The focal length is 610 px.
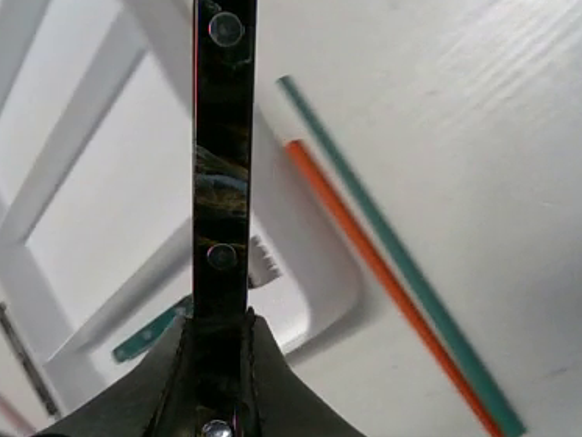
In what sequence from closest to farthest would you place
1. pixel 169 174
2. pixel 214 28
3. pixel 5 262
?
pixel 214 28 < pixel 169 174 < pixel 5 262

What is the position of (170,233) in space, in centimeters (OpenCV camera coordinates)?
(-7.2, 0.9, 36.1)

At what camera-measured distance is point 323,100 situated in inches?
11.04

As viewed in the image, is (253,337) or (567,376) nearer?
(253,337)

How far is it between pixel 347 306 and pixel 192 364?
17.7 cm

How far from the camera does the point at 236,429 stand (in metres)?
0.121

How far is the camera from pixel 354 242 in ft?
0.940

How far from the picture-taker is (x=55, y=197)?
43.5 centimetres

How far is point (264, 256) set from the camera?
31.9cm

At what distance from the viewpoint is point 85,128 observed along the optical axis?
38.4 centimetres

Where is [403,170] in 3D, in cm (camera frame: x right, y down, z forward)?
(4.7, -2.0, 26.5)

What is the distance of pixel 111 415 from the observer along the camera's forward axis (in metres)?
0.081

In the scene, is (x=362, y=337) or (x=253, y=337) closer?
(x=253, y=337)

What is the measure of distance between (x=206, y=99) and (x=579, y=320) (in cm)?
18.1

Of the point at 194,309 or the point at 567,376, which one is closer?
the point at 194,309

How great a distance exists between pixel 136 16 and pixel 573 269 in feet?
0.717

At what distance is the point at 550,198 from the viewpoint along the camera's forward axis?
23.1 centimetres

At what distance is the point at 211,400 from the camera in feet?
0.400

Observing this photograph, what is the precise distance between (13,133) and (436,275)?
33.7 centimetres

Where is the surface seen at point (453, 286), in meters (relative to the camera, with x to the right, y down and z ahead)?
(0.069, 0.029, 0.263)

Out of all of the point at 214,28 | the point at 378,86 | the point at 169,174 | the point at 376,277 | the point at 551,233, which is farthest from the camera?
the point at 169,174

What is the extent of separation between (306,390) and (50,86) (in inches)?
14.49

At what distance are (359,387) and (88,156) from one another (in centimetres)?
22.7
